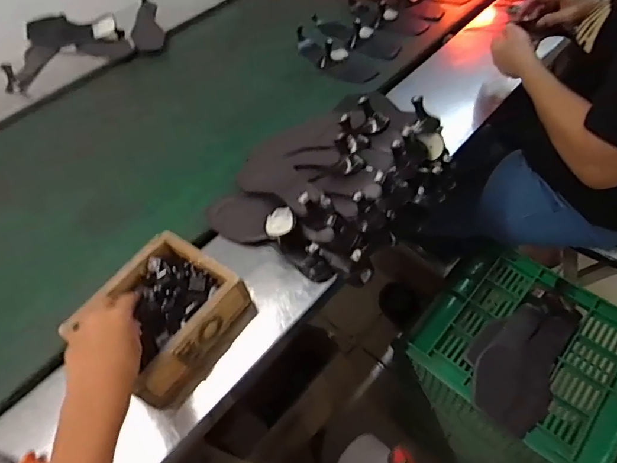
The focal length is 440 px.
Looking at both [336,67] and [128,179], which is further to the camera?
[336,67]

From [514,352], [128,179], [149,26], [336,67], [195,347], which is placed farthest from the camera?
[149,26]

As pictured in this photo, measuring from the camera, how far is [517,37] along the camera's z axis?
0.713 metres

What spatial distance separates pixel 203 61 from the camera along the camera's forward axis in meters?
1.051

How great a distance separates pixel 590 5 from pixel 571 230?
0.402 meters

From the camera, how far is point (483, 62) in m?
0.886

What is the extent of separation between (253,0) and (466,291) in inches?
35.49

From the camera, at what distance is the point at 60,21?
3.585ft

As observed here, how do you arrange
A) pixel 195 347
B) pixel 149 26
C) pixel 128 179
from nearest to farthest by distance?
pixel 195 347 → pixel 128 179 → pixel 149 26

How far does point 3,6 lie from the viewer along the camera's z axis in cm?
166.8

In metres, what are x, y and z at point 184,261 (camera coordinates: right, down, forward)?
(-0.170, 0.042, 0.620)

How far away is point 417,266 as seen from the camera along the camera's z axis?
1.316 metres

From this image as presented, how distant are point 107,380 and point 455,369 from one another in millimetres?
564

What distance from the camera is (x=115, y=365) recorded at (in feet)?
1.455

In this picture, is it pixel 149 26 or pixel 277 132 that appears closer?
pixel 277 132

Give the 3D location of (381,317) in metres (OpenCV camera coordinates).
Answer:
(0.247, 0.288, 1.457)

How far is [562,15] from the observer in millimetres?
777

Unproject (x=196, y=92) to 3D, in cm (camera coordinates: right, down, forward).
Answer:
(-23.0, -28.7, 92.4)

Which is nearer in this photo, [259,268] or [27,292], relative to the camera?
[259,268]

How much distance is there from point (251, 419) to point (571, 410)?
729mm

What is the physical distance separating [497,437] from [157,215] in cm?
68.4

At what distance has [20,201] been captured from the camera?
0.799 meters

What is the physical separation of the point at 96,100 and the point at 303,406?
808mm
